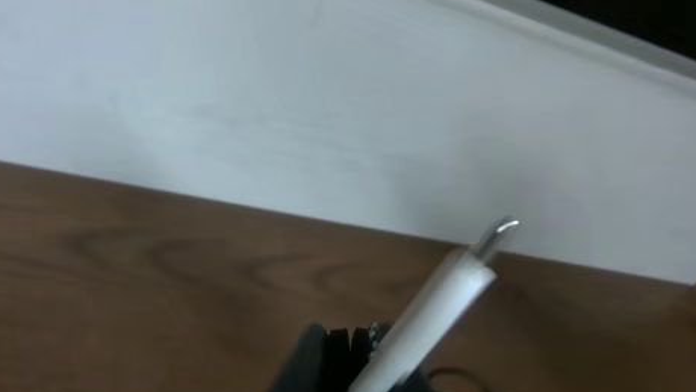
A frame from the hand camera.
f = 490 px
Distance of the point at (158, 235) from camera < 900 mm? yes
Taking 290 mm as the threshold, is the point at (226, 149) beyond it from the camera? yes
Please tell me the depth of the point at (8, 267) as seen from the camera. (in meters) ~0.517 m
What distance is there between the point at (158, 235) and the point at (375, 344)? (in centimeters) ~57.9 cm
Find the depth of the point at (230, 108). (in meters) ~0.568 m
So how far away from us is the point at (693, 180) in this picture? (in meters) ~0.743 m
